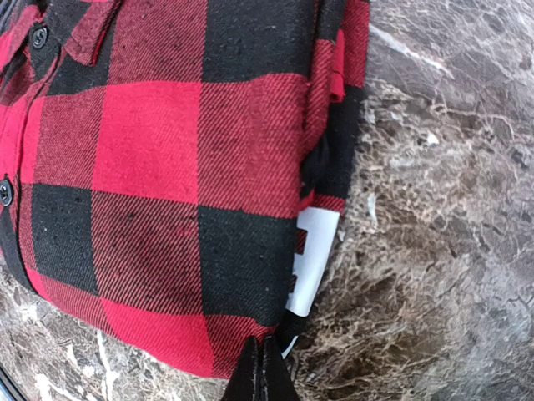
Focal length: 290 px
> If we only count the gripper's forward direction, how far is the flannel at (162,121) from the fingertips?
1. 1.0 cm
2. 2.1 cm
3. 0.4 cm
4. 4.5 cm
2. 2.1 cm
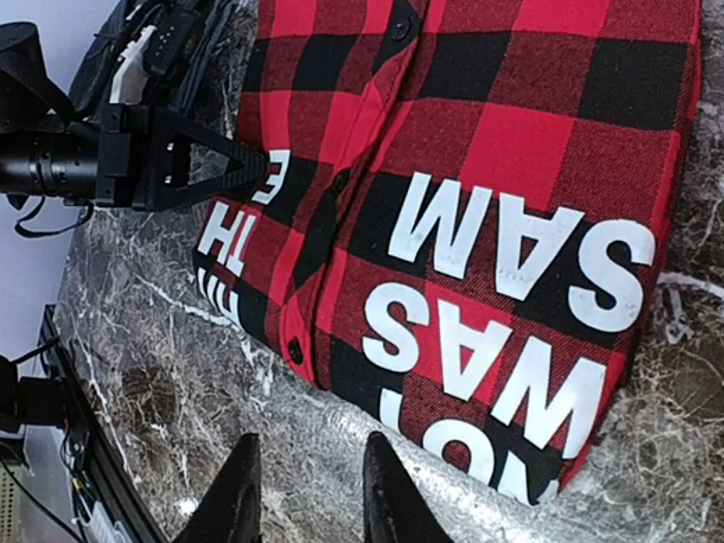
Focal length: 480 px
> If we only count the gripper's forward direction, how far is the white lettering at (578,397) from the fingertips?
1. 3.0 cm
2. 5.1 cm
1. 3.0 cm
